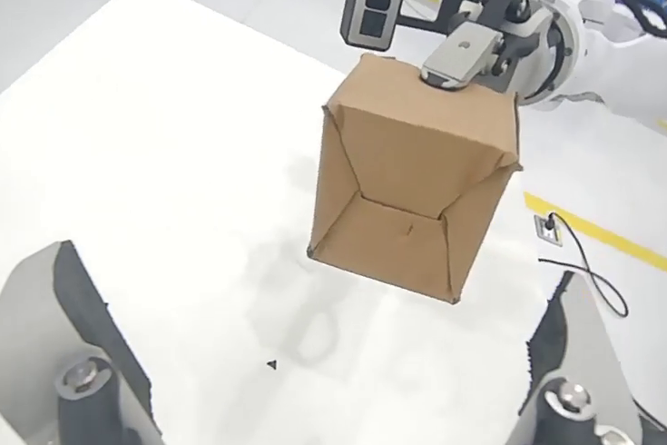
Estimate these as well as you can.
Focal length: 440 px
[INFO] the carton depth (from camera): 7 in
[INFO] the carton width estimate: 3 in
